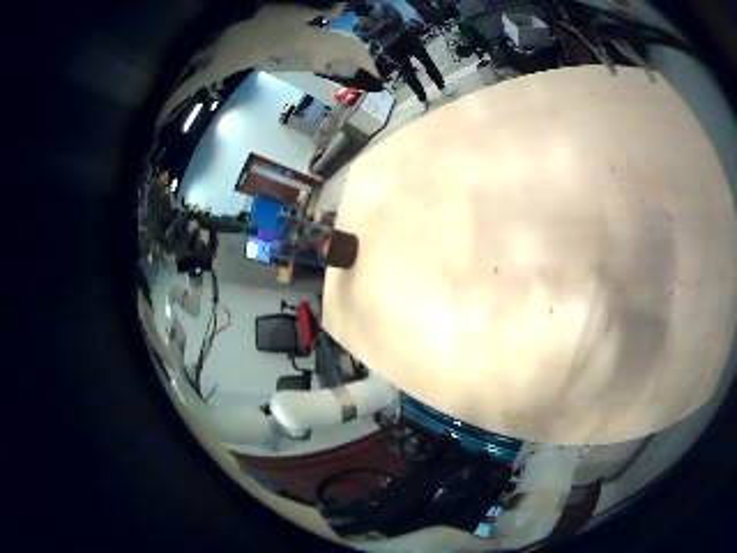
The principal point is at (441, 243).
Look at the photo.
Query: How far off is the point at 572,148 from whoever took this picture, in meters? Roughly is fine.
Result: 0.22 meters or so.
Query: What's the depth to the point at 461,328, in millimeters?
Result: It's 268 millimeters away.
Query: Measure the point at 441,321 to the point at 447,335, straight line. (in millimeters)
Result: It comes to 27 millimeters.
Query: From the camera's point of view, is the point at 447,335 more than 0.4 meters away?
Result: no
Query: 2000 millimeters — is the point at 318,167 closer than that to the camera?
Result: no
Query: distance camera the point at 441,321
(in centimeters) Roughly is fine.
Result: 29 centimeters, roughly.
